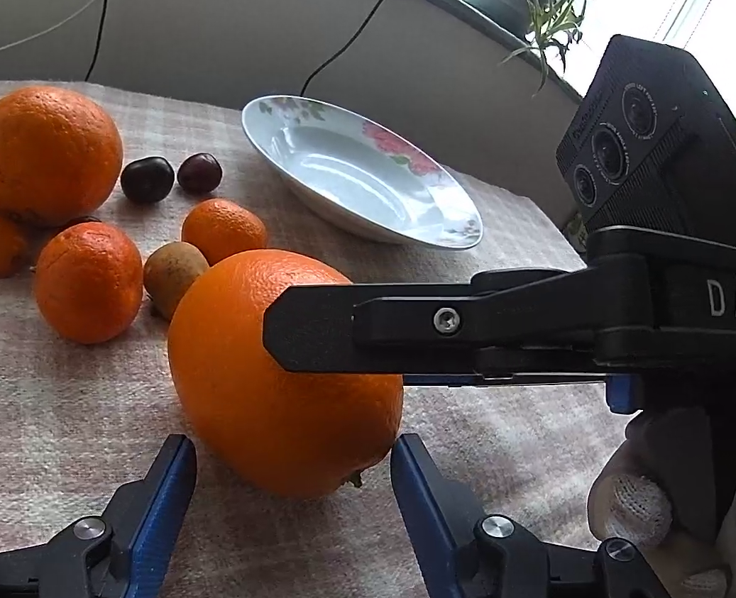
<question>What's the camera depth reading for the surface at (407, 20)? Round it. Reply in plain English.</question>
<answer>Measured from the camera, the surface at (407, 20) is 46 centimeters away.</answer>
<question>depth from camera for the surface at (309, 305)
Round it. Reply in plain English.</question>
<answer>Relative to the camera, the surface at (309, 305) sits at a depth of 9 centimeters.</answer>
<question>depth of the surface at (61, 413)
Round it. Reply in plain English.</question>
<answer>The distance between the lens and the surface at (61, 413) is 11 centimeters.</answer>
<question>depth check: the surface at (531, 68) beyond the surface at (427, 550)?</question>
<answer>Yep.</answer>
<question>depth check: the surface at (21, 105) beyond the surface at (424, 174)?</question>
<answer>Nope.</answer>
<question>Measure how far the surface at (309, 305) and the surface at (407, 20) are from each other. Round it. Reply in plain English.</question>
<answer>The Euclidean distance from the surface at (309, 305) to the surface at (407, 20) measures 51 centimeters.</answer>
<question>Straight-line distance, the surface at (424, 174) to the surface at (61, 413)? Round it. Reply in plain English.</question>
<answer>Between the surface at (424, 174) and the surface at (61, 413), the distance is 31 centimeters.</answer>
